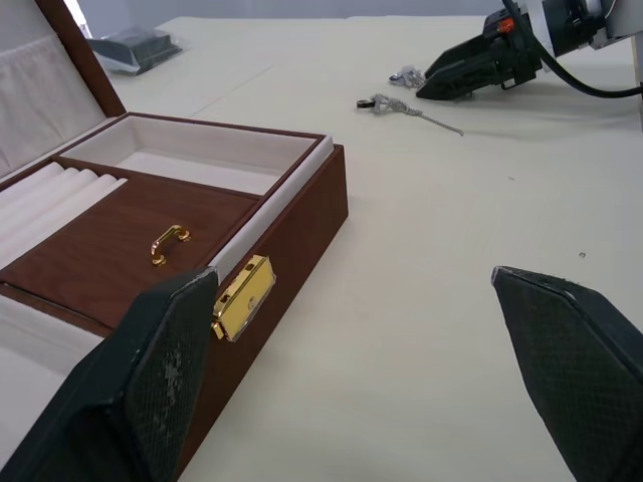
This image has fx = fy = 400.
**Next: the spot at (356, 457) or the spot at (465, 128), which is closer to the camera?**
the spot at (356, 457)

**Between the spot at (268, 362) and the spot at (37, 373), which is nearer the lens?**
the spot at (37, 373)

**depth from camera for the spot at (589, 367)
In inches, please.**
2.5 inches

